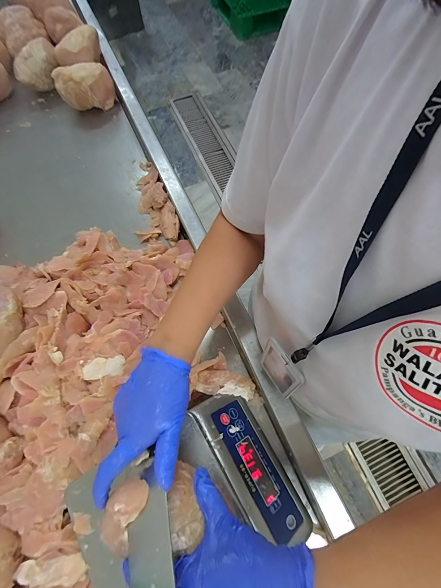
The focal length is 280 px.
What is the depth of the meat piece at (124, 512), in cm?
26.9
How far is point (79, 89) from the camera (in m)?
0.73
